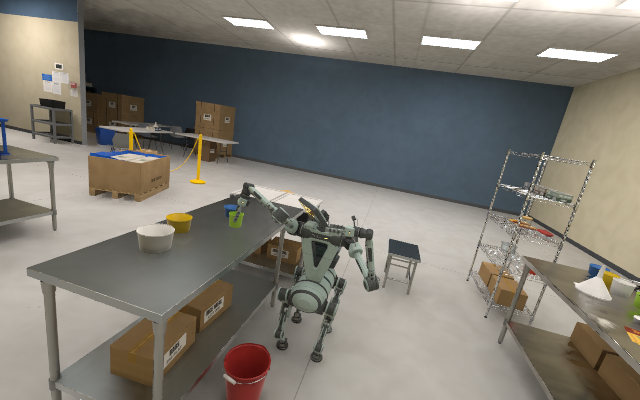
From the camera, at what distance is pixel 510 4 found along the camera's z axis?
14.361 feet

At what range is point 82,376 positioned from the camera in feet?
4.942

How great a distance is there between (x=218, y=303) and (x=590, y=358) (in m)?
2.896

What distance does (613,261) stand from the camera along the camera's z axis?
18.210 feet

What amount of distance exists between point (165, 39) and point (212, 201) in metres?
9.068

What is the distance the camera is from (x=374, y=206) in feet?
23.732

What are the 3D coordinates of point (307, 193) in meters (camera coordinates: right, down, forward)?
(-0.317, -0.165, 7.398)

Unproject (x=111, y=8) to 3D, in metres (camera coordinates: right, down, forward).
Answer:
(-5.877, -5.397, 8.216)

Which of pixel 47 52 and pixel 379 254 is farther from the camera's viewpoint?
pixel 47 52

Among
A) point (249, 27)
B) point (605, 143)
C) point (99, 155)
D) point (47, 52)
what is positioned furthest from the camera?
point (47, 52)

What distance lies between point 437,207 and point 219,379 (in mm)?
7692

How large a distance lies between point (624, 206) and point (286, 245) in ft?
21.680

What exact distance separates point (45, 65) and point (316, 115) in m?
8.055

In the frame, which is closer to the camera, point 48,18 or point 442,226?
point 442,226

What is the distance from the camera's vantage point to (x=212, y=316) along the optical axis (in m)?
2.029

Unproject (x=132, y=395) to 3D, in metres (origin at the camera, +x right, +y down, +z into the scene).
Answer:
(-0.935, 0.975, 1.454)

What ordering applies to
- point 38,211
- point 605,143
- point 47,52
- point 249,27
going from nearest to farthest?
point 38,211 → point 605,143 → point 249,27 → point 47,52

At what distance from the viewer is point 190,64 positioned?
10962 millimetres

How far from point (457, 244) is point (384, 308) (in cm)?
308.1

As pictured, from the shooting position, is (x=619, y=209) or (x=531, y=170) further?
(x=531, y=170)

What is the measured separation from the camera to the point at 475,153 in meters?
9.140

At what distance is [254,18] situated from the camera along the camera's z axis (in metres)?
6.973

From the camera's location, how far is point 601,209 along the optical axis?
6.149 meters
